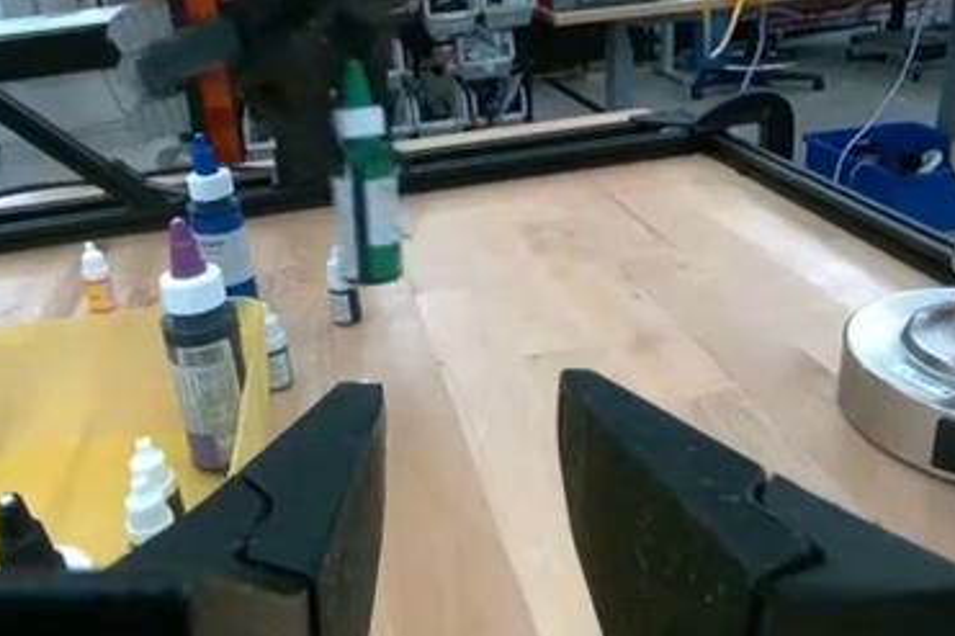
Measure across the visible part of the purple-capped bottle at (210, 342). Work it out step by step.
Actual size ≈ 2.9 cm
Endpoints: (168, 349), (236, 339)
Size in pixels = √((236 - 168)² + (349 - 339)²) = 69 px
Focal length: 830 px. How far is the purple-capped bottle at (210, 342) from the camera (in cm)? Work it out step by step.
Depth = focal length · actual size / size in pixels = 830 · 2.9 / 69 = 34.9 cm
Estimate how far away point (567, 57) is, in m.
2.937
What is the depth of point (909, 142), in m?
2.646
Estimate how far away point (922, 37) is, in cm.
363.9
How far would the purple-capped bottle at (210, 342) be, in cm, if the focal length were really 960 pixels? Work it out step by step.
Depth = focal length · actual size / size in pixels = 960 · 2.9 / 69 = 40.3 cm
